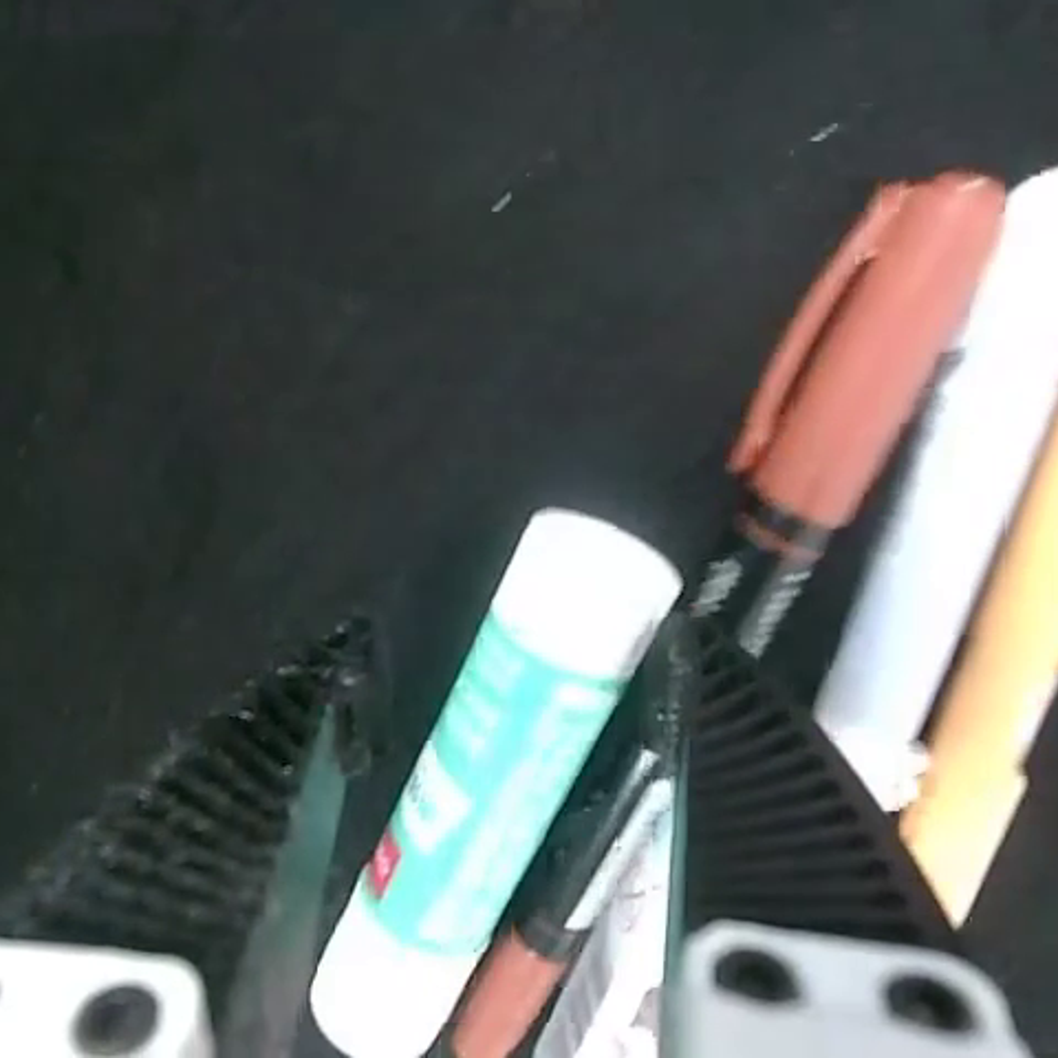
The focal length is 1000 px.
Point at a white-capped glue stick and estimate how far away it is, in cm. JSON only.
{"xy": [587, 594], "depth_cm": 11.5}
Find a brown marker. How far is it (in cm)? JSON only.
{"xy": [825, 417], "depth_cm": 11.6}
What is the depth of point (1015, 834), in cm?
14.4
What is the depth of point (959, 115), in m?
0.110
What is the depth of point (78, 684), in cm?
14.1
